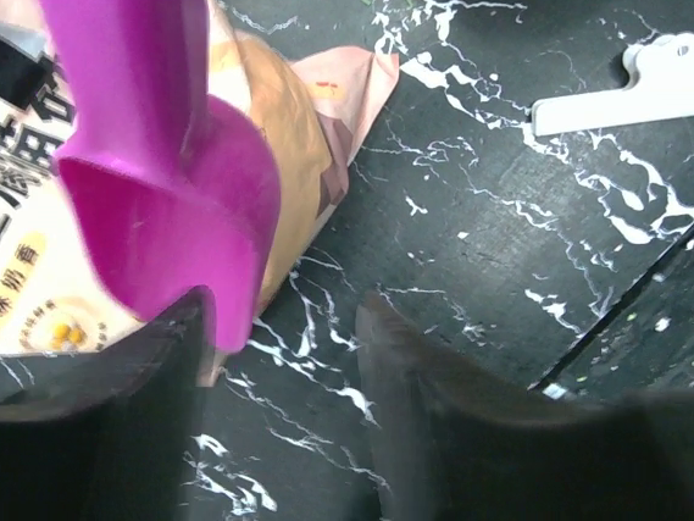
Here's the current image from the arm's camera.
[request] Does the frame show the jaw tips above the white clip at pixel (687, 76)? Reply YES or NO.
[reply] NO
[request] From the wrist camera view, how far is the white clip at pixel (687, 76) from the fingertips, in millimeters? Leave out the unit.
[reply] 282
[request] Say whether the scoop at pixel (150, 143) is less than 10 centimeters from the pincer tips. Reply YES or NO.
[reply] YES
